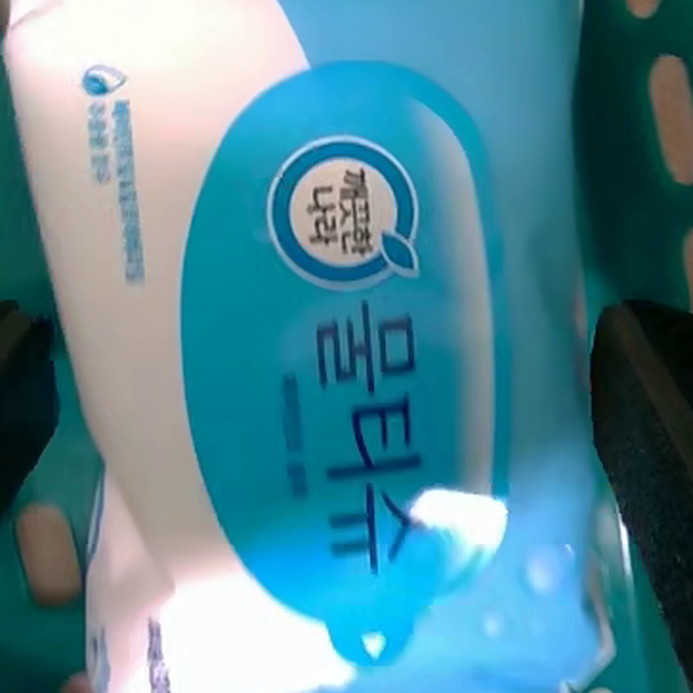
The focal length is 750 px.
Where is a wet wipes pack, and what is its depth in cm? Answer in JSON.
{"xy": [294, 111], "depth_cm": 10.2}
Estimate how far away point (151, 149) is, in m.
0.101
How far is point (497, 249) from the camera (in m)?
0.110
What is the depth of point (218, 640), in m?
0.112
